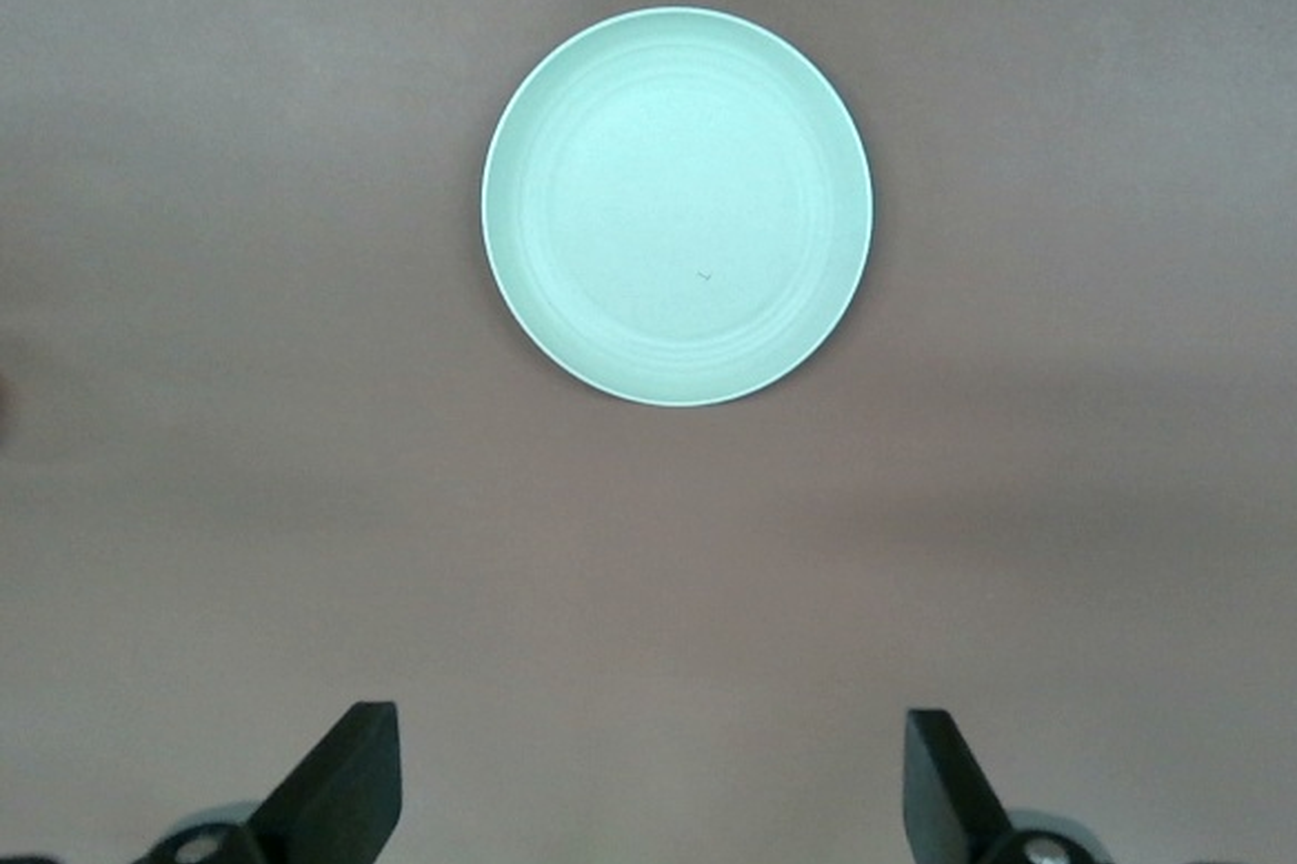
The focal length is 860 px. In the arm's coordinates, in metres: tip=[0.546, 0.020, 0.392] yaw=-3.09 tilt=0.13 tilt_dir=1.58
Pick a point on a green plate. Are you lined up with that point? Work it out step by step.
Green plate: at (678, 198)
Going straight down, the gripper lands at: (695, 360)
Offset right in the picture ≈ -0.008 m
Offset up in the picture ≈ 0.098 m
Picture right, in the arm's axes = (cos(yaw), sin(yaw)) = (cos(-3.09), sin(-3.09)) = (-0.999, -0.052)
Picture up, in the arm's axes = (-sin(yaw), cos(yaw)) = (0.052, -0.999)
Move = offset right * picture right + offset up * picture up = -0.008 * (-0.999, -0.052) + 0.098 * (0.052, -0.999) = (0.013, -0.097) m
Goal = tip + move = (0.546, 0.020) + (0.013, -0.097) = (0.559, -0.077) m
Length of the move = sqrt(0.013^2 + (-0.097)^2) = 0.098 m
Lined up (within 0.02 m)? 0.098 >= 0.02, so no
